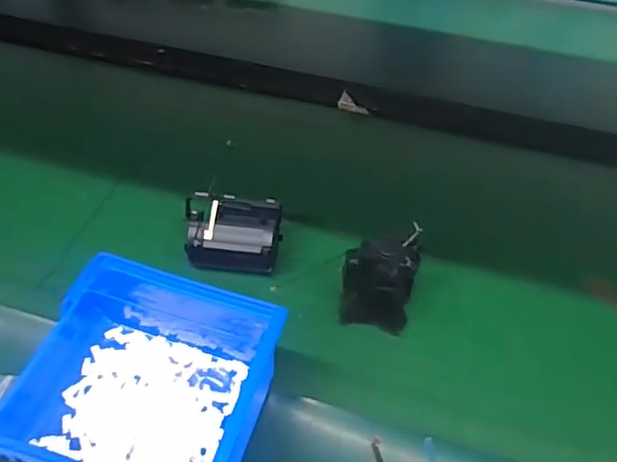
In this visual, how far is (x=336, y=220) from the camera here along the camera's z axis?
584 millimetres

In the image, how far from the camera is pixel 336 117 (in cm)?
56.0

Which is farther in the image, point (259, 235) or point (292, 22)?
point (292, 22)

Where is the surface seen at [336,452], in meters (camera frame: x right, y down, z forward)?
(0.016, 0.124, 0.321)

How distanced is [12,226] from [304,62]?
465mm

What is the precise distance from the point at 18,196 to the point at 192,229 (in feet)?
0.588

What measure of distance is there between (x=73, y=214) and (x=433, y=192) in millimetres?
358

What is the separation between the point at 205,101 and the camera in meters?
0.497

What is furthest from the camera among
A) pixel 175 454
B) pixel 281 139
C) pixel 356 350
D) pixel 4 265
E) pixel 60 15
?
pixel 60 15

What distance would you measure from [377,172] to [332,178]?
0.051 metres

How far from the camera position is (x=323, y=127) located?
55.8cm

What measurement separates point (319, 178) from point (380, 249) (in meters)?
0.243

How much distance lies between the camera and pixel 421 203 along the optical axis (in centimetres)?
58.1

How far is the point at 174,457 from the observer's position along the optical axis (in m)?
0.315

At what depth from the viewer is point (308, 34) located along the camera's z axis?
2.414ft

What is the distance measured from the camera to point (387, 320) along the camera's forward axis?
0.384 meters

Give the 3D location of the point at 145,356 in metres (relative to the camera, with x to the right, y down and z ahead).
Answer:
(-0.102, 0.077, 0.351)

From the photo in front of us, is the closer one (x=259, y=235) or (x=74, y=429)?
(x=74, y=429)

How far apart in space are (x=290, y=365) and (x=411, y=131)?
31.1cm

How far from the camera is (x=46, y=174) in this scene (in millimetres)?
466

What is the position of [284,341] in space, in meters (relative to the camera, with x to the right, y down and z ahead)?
(-0.015, 0.072, 0.369)

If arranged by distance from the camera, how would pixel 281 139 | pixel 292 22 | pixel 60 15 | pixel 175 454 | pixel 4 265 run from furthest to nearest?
pixel 60 15 → pixel 292 22 → pixel 281 139 → pixel 4 265 → pixel 175 454

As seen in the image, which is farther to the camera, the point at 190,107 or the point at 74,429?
the point at 190,107
